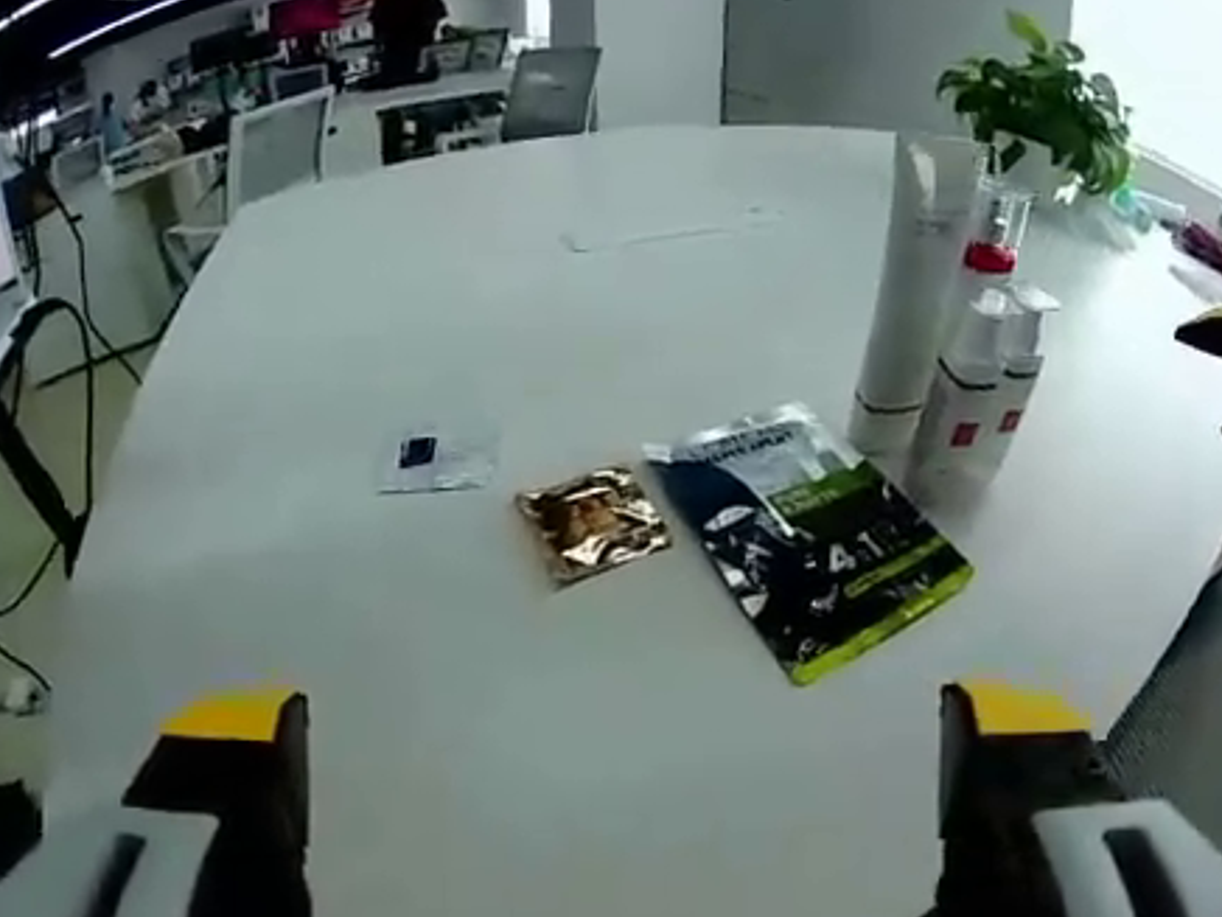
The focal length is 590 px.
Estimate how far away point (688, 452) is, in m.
0.33
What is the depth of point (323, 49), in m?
3.23
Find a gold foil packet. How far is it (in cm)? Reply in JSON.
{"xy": [598, 522], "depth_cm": 29.5}
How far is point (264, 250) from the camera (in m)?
0.65
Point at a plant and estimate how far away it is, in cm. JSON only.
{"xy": [1041, 102], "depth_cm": 69.6}
